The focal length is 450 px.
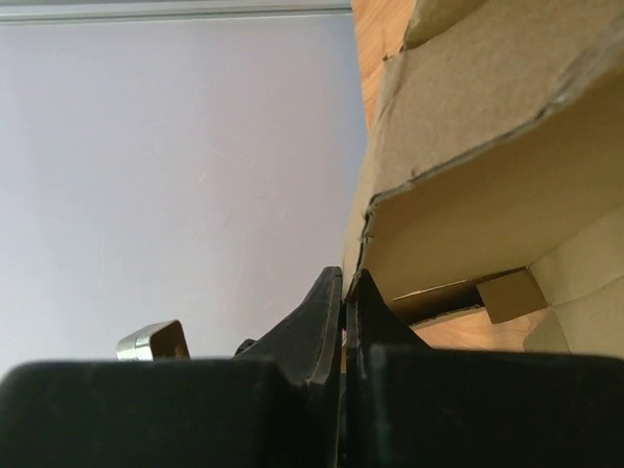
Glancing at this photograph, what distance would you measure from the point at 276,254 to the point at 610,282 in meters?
0.45

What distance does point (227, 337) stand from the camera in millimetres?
626

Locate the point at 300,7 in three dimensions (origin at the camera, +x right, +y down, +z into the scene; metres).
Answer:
(-0.014, -0.298, 0.584)

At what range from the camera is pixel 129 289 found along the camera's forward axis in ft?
1.98

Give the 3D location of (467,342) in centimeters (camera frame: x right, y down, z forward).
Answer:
(13.5, 9.3, 37.8)

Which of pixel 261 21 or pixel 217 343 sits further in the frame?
pixel 217 343

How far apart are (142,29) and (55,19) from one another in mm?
97

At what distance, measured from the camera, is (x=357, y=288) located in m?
0.12

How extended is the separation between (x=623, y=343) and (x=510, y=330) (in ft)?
0.33

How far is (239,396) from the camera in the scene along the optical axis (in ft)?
0.11

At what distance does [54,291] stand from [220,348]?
21.9cm

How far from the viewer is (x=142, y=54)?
57.4 centimetres

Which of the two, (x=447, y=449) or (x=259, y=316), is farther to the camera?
(x=259, y=316)

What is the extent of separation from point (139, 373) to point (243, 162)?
584mm

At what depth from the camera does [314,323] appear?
9.7 centimetres

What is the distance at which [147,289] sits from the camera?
0.61 meters

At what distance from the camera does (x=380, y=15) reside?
456 millimetres

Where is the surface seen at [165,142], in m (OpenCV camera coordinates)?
(-0.187, -0.118, 0.589)

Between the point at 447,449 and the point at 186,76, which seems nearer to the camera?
the point at 447,449

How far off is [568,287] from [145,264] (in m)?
0.51

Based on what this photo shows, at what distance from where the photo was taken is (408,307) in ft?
0.80
